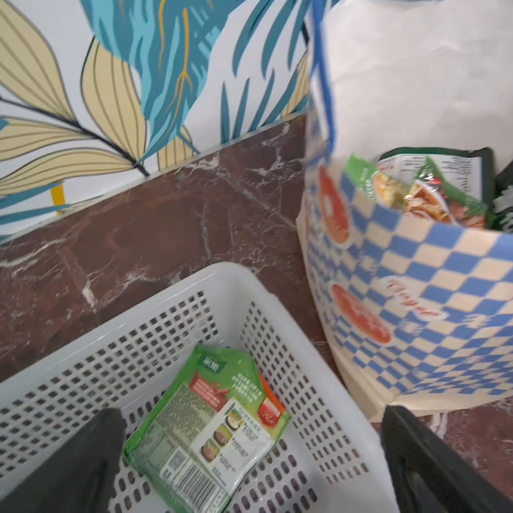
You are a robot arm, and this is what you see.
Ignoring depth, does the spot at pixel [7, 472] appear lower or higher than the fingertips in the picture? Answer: lower
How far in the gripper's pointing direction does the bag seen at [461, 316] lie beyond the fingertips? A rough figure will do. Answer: ~0.06 meters
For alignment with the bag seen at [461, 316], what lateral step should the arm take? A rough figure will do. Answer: right by 0.11 meters
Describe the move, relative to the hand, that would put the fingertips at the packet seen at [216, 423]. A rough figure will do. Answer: left by 0.04 meters, down by 0.20 meters, forward by 0.14 meters
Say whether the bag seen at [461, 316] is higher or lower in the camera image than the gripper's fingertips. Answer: higher
